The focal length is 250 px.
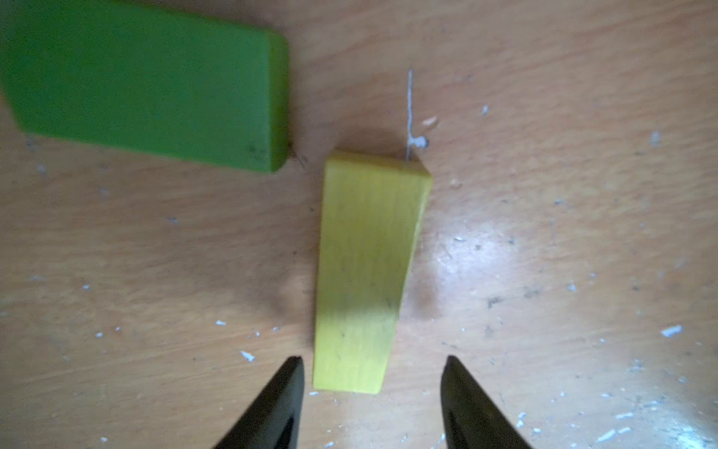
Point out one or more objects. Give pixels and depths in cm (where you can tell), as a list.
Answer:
- yellow block (365, 272): 7.8 cm
- worktop (543, 233): 8.9 cm
- green block (156, 85)

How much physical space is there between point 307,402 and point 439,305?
0.086 metres

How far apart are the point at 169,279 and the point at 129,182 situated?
0.035 metres

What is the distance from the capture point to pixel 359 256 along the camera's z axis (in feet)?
0.247

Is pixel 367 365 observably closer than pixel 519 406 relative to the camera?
Yes

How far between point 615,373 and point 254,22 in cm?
20.2

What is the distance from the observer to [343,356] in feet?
0.312

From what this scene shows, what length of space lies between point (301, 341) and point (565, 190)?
0.370 feet

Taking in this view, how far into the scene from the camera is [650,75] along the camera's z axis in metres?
0.068

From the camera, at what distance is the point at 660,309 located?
10.7 centimetres

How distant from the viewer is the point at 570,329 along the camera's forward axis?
11.1cm

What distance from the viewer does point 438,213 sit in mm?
84

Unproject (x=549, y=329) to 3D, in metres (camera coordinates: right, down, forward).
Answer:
(0.080, 0.042, 0.110)

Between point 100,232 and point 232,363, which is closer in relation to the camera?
point 100,232

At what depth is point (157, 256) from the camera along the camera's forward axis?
88 millimetres

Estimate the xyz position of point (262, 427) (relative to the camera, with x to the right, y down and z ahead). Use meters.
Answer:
(-0.026, 0.047, 0.063)

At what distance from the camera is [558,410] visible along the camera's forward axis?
139 mm

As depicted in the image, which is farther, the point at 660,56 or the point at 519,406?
the point at 519,406
